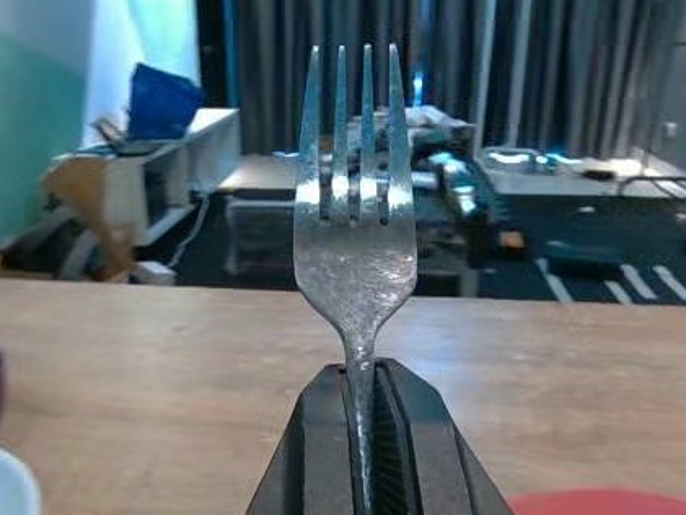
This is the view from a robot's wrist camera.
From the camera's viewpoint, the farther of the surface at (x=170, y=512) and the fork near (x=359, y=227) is the surface at (x=170, y=512).
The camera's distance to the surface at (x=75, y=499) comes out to 34.2 centimetres.
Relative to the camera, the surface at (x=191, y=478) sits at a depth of 36.8 centimetres.
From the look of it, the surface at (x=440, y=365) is 50.0 centimetres from the camera.
